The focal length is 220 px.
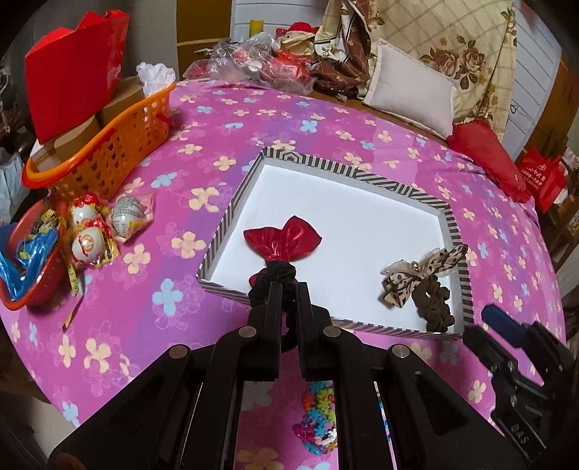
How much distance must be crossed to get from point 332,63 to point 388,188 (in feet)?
2.118

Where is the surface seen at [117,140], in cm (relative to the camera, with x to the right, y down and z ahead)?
(-26.6, -15.1, 25.2)

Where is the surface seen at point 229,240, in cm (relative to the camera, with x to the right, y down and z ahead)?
(-6.8, 0.5, 26.0)

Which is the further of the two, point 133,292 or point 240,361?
point 133,292

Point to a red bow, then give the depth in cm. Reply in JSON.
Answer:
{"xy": [285, 240], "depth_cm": 24.4}

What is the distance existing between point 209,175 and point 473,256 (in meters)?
0.479

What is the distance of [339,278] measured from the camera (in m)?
0.249

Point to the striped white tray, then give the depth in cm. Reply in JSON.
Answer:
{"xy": [362, 177], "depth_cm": 32.1}

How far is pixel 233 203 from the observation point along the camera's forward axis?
0.253 m

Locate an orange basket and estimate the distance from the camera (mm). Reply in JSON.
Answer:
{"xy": [108, 152], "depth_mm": 236}

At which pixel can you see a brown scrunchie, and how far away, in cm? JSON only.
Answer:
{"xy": [427, 286], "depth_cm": 23.6}

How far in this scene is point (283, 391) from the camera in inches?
6.91

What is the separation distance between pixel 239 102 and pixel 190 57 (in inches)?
31.57

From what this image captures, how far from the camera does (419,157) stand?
434mm

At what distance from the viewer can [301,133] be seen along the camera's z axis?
42.7cm

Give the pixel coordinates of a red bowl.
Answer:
[25, 268]

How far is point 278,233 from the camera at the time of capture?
24.8 centimetres

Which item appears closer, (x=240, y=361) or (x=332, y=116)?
(x=240, y=361)

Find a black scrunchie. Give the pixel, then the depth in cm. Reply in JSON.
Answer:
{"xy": [273, 277], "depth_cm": 13.1}

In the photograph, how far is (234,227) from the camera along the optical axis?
0.270m

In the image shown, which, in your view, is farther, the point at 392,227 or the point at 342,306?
the point at 392,227

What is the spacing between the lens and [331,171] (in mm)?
328

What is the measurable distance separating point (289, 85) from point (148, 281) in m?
0.696
